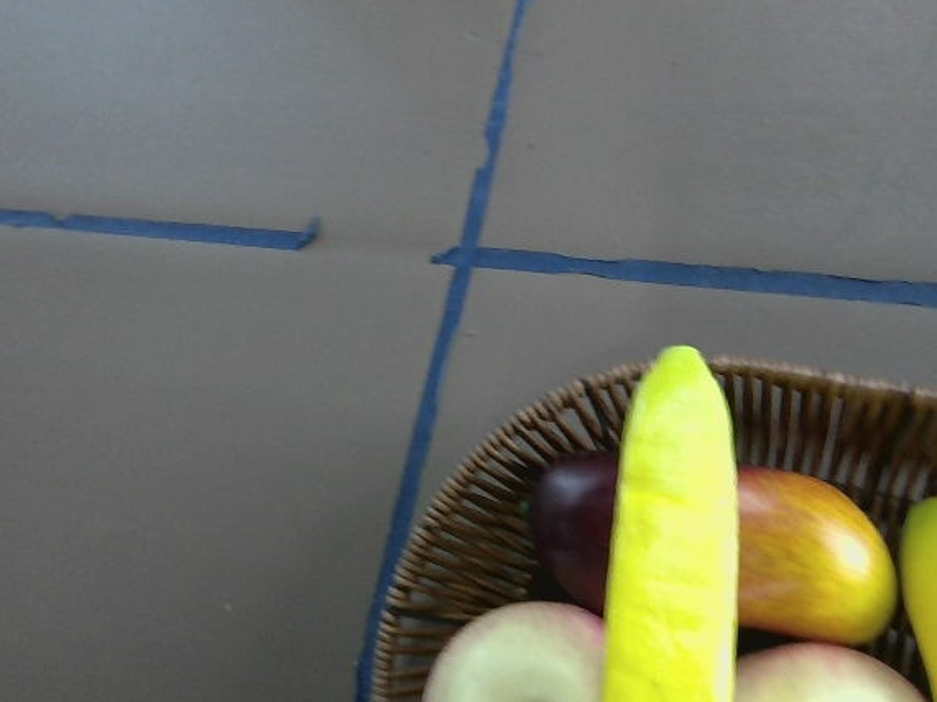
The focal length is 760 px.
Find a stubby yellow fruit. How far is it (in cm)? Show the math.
Pixel: (673, 558)
Endpoints: (610, 553), (737, 558)
Apparent span = √((737 − 610)² + (558 − 553)²) = 127 px
Physical span ≈ 3.4 cm
Depth = focal length × physical span ÷ apparent span = 760 × 3.4 ÷ 127 = 20.3 cm
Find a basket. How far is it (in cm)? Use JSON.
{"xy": [896, 444], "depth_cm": 26.0}
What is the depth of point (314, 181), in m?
0.400
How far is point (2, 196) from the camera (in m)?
0.472
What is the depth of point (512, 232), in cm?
35.7
